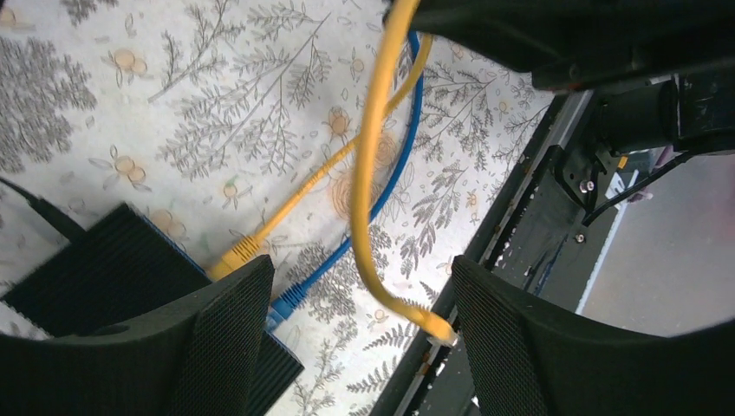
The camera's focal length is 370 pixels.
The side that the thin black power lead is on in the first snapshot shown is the left.
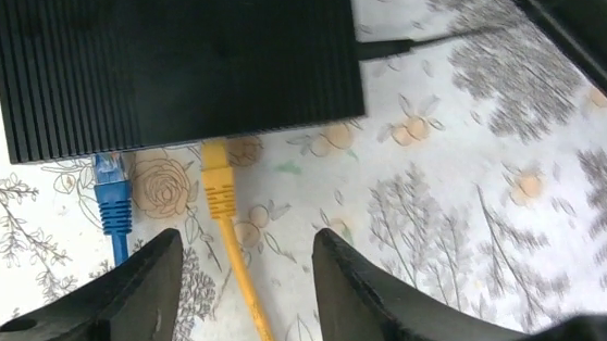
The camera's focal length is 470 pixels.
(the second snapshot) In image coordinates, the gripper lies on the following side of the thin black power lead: left.
